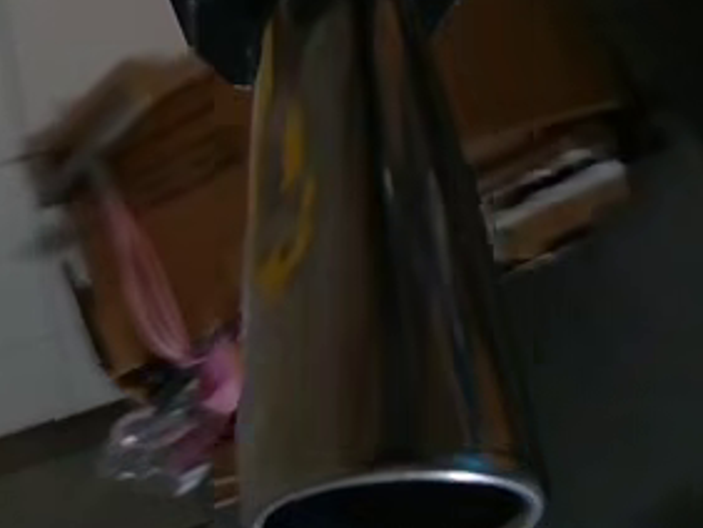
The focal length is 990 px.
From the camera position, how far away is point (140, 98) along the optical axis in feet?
3.94

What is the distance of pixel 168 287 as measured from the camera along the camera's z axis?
117.7 centimetres

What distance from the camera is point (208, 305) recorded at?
117.6 centimetres

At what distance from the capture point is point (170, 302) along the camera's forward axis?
1.17 metres

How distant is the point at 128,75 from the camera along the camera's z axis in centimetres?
123.3

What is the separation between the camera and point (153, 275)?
1.17m
